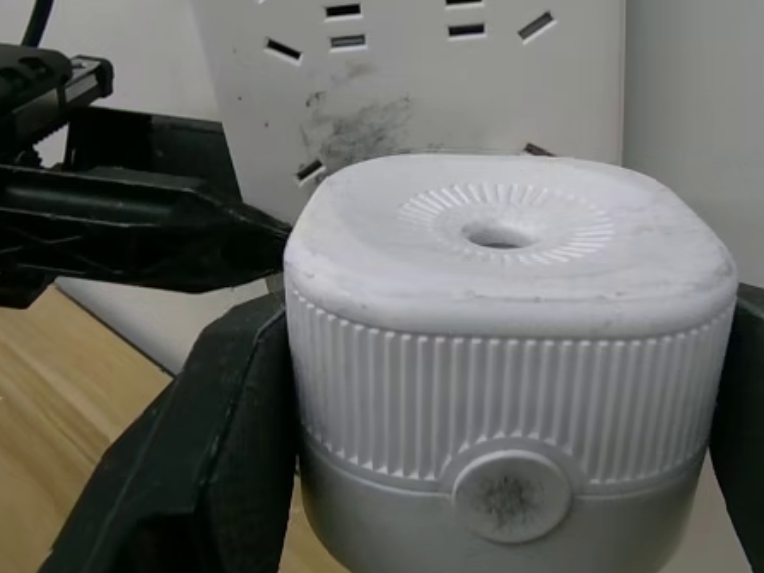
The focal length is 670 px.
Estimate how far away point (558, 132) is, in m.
0.14
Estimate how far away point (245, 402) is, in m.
0.07
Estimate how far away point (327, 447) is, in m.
0.08
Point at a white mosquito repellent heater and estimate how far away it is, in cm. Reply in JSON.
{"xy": [505, 286], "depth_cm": 7.0}
